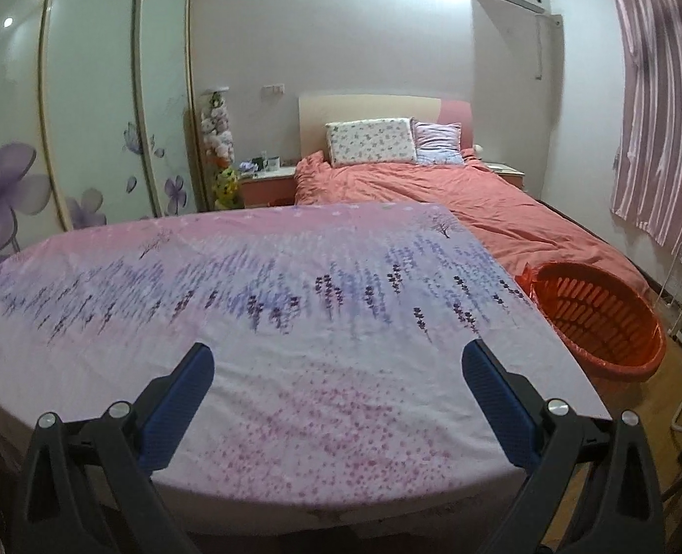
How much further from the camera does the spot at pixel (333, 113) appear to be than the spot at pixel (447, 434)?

194.2 centimeters

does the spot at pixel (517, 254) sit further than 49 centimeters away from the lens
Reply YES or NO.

YES

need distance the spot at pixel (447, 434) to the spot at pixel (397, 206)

53.1 centimeters

